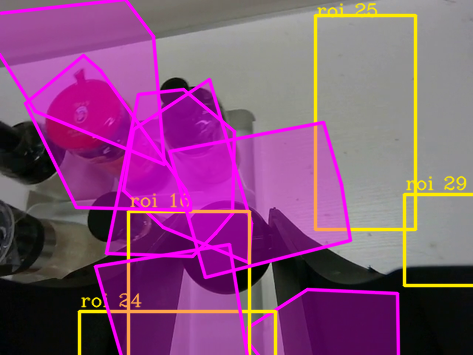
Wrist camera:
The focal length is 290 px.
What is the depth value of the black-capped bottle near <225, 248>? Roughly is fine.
5 inches.

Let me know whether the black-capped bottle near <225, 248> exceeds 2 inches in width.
No.

